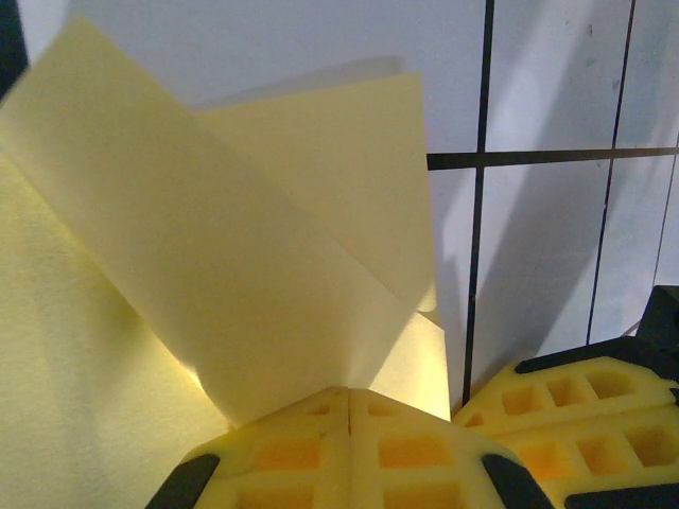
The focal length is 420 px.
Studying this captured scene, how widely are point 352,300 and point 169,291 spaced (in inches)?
1.52

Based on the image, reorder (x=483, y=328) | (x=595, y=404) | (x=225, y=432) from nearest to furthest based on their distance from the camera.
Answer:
(x=225, y=432) < (x=595, y=404) < (x=483, y=328)

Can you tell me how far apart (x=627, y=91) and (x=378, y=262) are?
0.155 m

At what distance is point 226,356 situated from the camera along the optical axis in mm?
72

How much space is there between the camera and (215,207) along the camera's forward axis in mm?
67

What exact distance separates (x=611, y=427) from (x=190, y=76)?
120 mm

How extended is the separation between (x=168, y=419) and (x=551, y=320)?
147 mm

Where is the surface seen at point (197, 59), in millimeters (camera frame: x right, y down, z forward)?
(-21, -29, 62)

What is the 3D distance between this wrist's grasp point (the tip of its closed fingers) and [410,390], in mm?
22

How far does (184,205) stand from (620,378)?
4.82 inches

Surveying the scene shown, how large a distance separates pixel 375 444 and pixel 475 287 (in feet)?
0.227

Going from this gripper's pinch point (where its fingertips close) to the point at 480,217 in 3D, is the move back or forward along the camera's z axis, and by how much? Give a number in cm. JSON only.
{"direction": "forward", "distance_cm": 2.5}

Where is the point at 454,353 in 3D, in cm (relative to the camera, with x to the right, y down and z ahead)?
(3.4, 2.8, 12.3)

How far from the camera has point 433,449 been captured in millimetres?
71

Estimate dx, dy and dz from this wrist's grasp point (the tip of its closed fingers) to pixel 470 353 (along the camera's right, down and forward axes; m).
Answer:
(0.039, -0.004, 0.035)

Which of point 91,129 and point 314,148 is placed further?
point 314,148

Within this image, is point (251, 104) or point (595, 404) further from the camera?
point (595, 404)

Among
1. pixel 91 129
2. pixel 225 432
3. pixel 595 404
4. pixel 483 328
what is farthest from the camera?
pixel 483 328

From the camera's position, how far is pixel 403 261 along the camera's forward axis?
100 mm

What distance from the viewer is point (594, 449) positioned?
103 mm

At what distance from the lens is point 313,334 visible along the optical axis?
8.4 centimetres

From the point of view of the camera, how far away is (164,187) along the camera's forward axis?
6.1cm

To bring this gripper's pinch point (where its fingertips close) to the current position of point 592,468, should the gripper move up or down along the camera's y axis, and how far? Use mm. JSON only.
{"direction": "down", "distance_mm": 18}

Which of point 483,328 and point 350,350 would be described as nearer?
point 350,350

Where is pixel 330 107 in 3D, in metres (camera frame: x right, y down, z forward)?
(-0.001, -0.028, 0.079)

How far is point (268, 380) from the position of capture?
79 millimetres

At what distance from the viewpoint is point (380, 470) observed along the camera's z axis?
2.39 inches
